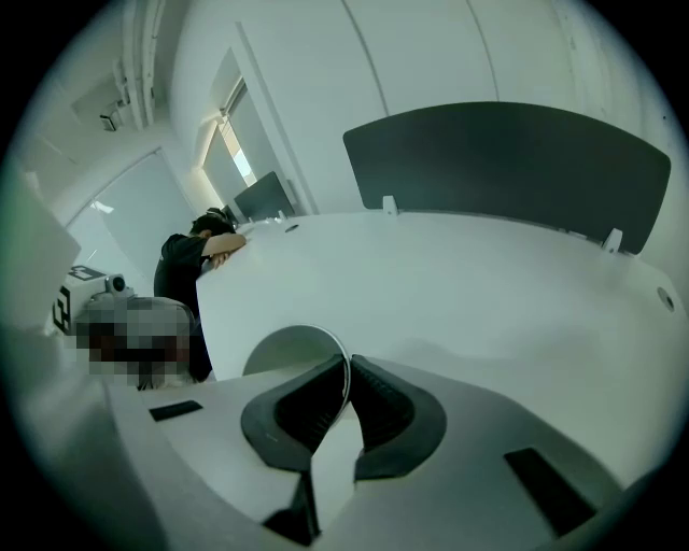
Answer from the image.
What's the range from the camera to the worktop at column 484, row 291 in centimetres? Answer in JSON.

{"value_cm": 20.0}

From where this photo was taken, how far away is point column 490, row 295 in centimetres? Answer in JSON.

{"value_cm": 19.2}

What's the camera depth reading for point column 390, row 195 in centimetres? Answer in JSON.

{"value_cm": 42.4}

At what distance from the camera does point column 409, row 276 appear in centimetres? Answer in JSON.

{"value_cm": 27.2}

